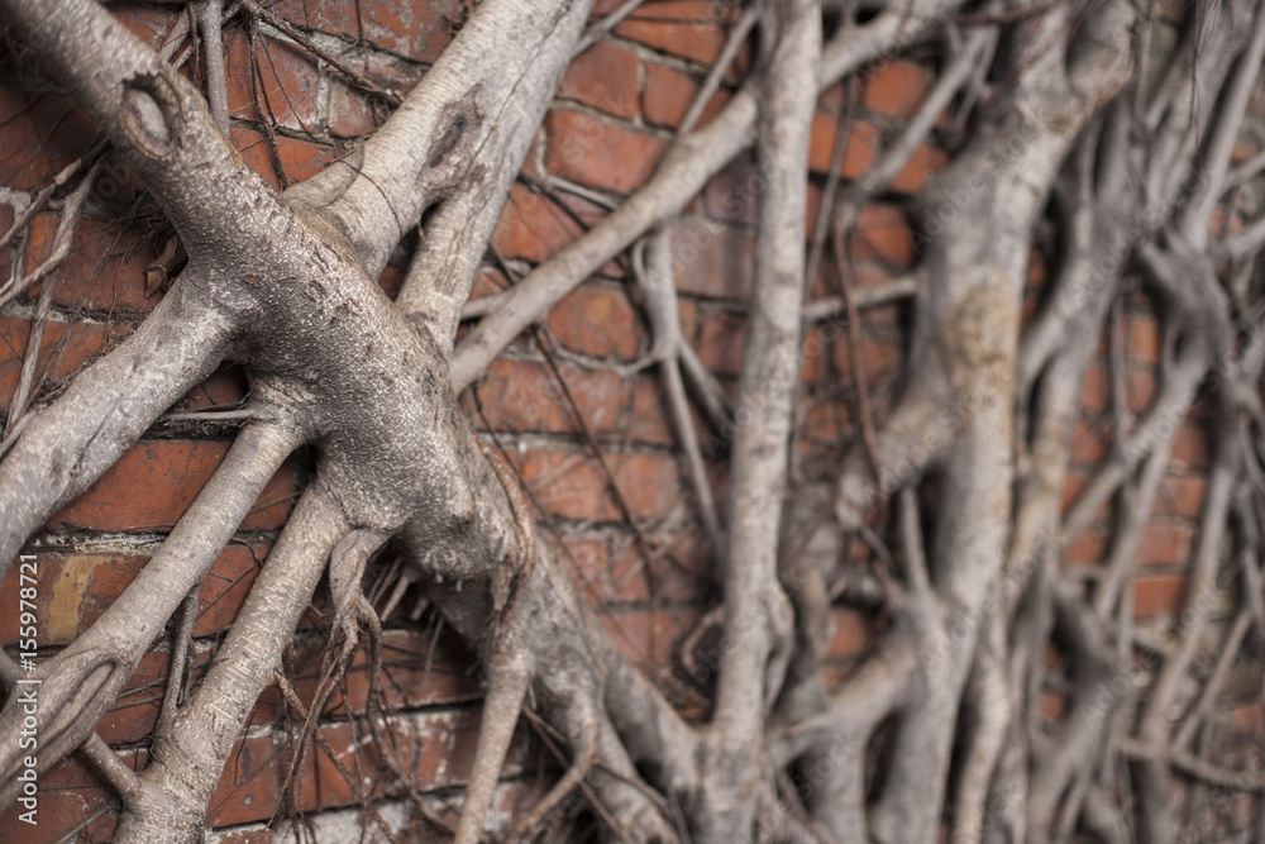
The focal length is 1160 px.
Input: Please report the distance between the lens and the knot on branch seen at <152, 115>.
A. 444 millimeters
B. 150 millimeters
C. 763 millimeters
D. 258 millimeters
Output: C
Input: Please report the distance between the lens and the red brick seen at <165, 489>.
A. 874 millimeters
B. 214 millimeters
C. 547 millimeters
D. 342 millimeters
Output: A
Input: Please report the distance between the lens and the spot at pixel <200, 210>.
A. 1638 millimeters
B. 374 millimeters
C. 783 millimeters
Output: C
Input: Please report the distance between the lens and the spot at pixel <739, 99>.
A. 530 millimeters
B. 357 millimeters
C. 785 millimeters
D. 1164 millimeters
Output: D
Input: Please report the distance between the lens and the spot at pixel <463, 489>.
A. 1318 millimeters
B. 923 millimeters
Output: B
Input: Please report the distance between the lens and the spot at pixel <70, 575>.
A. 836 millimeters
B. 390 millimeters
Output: A
